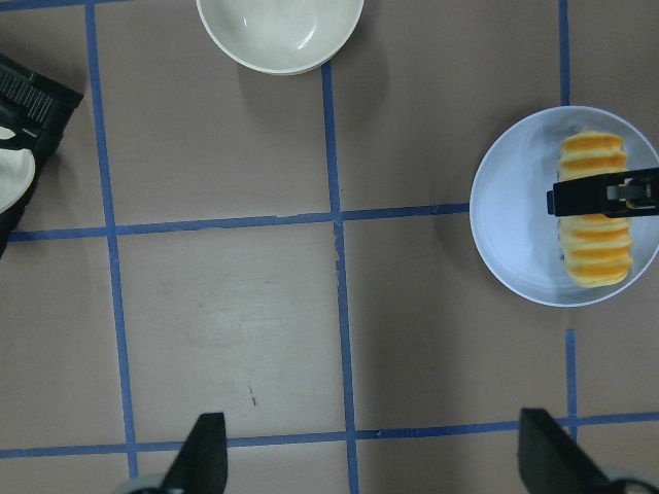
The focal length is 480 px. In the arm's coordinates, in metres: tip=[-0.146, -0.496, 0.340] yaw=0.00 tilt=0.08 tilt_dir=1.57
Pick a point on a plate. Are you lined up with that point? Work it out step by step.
Plate: pixel (513, 231)
Spot straight below the gripper: (347, 292)
Error right in the image ≈ 0.174 m
Error up in the image ≈ 0.061 m
Image right, in the arm's axes = (cos(yaw), sin(yaw)) = (cos(0.00), sin(0.00)) = (1.000, 0.000)
Image up, in the arm's axes = (-sin(yaw), cos(yaw)) = (0.000, 1.000)
Move = error right · image right + error up · image up = 0.174 · (1.000, 0.000) + 0.061 · (0.000, 1.000) = (0.174, 0.061) m
New position = tip + move = (-0.146, -0.496) + (0.174, 0.061) = (0.028, -0.435) m
Length of the move = √(0.174² + 0.061²) = 0.184 m
Lined up (within 0.02 m)? 0.184 ≥ 0.02, so no
